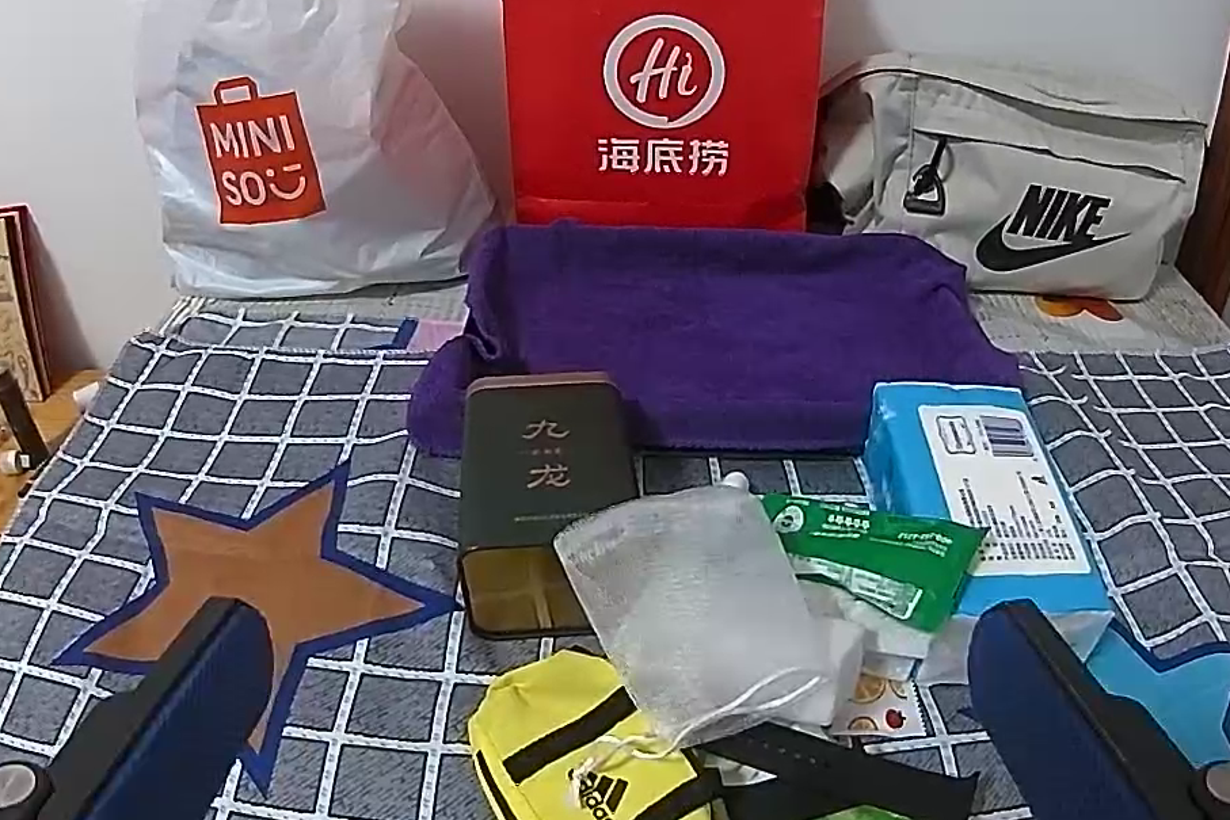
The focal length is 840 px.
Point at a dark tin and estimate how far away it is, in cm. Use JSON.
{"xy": [543, 499], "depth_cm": 34.9}
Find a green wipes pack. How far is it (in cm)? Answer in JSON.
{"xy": [875, 540], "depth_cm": 34.9}
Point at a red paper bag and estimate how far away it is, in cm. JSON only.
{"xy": [665, 65], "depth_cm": 55.6}
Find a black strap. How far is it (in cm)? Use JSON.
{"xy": [841, 770], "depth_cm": 27.9}
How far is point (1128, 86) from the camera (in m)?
0.637
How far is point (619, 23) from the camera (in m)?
0.540
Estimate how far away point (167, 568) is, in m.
0.376
